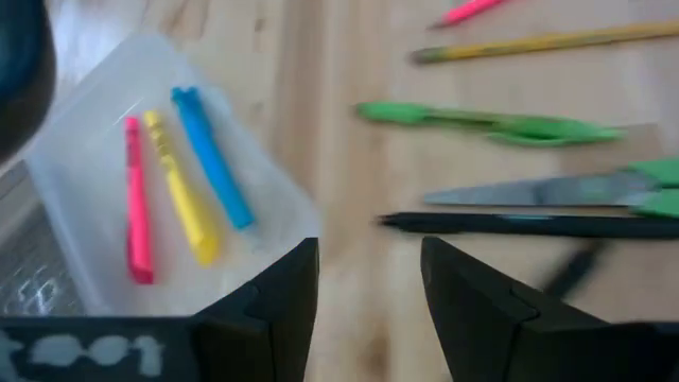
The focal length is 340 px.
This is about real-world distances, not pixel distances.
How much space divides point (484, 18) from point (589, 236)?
0.14m

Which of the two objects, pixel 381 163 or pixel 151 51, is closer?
pixel 381 163

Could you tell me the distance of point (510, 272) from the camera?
0.555 ft

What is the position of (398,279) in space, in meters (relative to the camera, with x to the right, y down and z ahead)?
(0.030, 0.046, 0.184)

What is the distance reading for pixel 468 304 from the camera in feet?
0.25

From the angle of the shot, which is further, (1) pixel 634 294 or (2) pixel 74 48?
(2) pixel 74 48

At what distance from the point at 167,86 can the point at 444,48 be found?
0.21 metres

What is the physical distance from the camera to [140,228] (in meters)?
0.23

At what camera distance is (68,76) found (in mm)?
327

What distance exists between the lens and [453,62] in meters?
0.21

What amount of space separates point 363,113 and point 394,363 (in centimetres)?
14.2

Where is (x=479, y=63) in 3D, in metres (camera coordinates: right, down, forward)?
(0.082, -0.079, 0.205)

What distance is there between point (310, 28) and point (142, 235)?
0.612 ft

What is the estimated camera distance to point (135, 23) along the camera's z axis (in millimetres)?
318

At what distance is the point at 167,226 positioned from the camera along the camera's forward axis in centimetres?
23.3

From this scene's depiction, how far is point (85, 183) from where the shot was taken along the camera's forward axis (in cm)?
26.1

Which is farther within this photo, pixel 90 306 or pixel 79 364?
pixel 90 306

